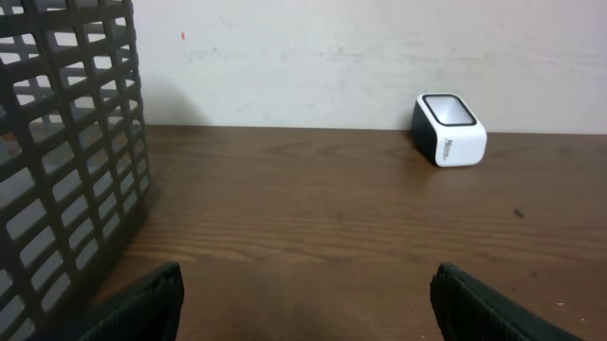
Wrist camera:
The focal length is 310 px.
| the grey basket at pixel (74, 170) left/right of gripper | Left |
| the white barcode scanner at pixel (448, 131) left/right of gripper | Right |
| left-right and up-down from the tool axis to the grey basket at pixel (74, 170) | Left by 16.9 centimetres / down by 2.6 centimetres |
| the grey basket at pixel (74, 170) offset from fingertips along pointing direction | 13.0 centimetres |
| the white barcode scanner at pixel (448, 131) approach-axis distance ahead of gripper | 38.1 centimetres |
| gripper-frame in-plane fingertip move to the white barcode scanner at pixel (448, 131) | Right by 21.9 centimetres / down by 8.1 centimetres |
